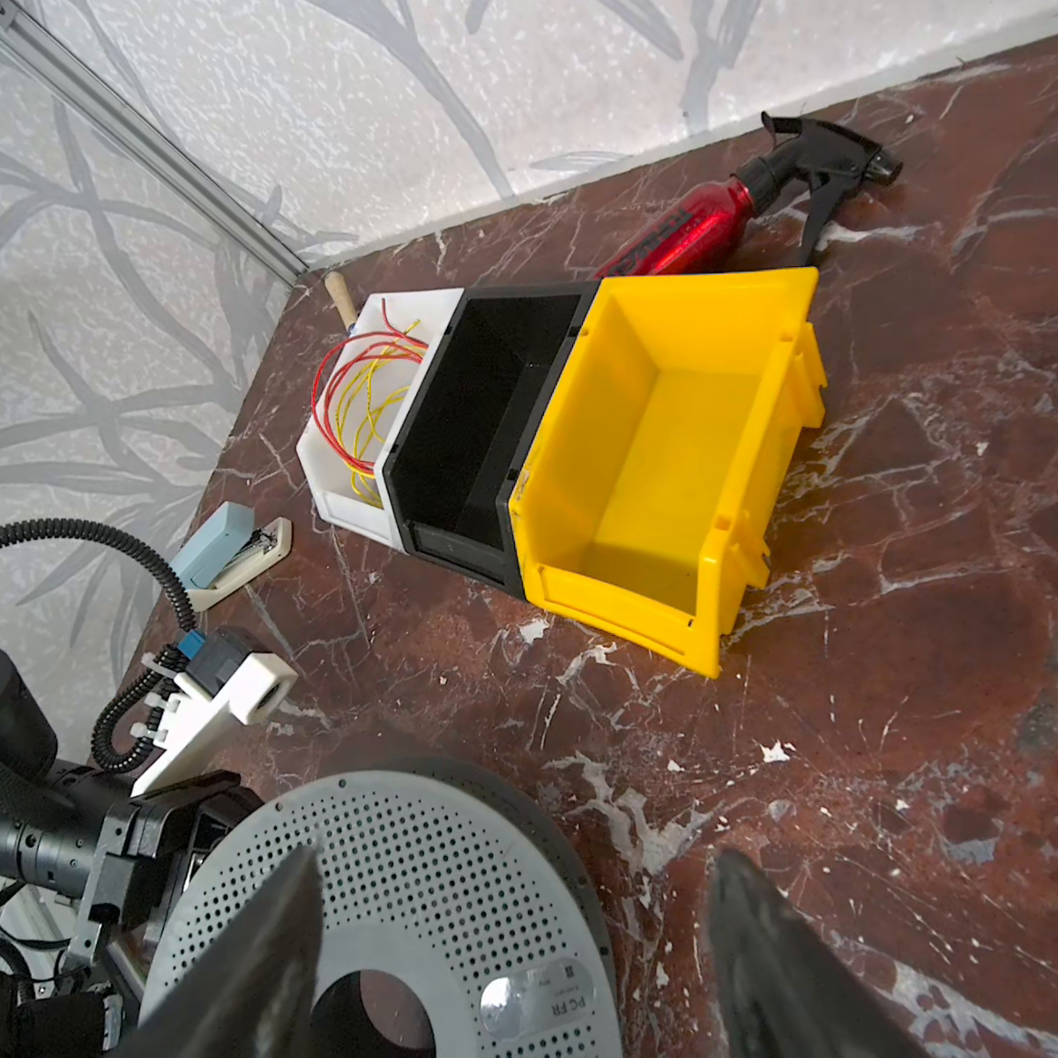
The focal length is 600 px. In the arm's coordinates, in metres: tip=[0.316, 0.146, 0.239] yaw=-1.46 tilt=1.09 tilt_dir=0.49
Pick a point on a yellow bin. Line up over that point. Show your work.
Yellow bin: pixel (683, 406)
Spot straight below the gripper: (802, 875)
Error right in the picture ≈ -0.012 m
Error up in the picture ≈ 0.246 m
Picture right, in the arm's axes = (cos(yaw), sin(yaw)) = (cos(-1.46), sin(-1.46)) = (0.111, -0.994)
Picture up, in the arm's axes = (-sin(yaw), cos(yaw)) = (0.994, 0.111)
Move = error right × picture right + error up × picture up = -0.012 × (0.111, -0.994) + 0.246 × (0.994, 0.111) = (0.243, 0.039) m
Goal = tip + move = (0.316, 0.146) + (0.243, 0.039) = (0.559, 0.185) m
Length of the move = √(0.243² + 0.039²) = 0.246 m
Lined up before the move (within 0.02 m)? 0.246 ≥ 0.02, so no
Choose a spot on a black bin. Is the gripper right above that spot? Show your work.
Black bin: pixel (472, 416)
Spot straight below the gripper: (802, 875)
Error right in the picture ≈ -0.159 m
Error up in the picture ≈ 0.287 m
Picture right, in the arm's axes = (cos(yaw), sin(yaw)) = (cos(-1.46), sin(-1.46)) = (0.111, -0.994)
Picture up, in the arm's axes = (-sin(yaw), cos(yaw)) = (0.994, 0.111)
Move = error right × picture right + error up × picture up = -0.159 × (0.111, -0.994) + 0.287 × (0.994, 0.111) = (0.268, 0.190) m
Goal = tip + move = (0.316, 0.146) + (0.268, 0.190) = (0.584, 0.336) m
Length of the move = √(0.268² + 0.190²) = 0.329 m
Lined up (within 0.02 m)? 0.329 ≥ 0.02, so no
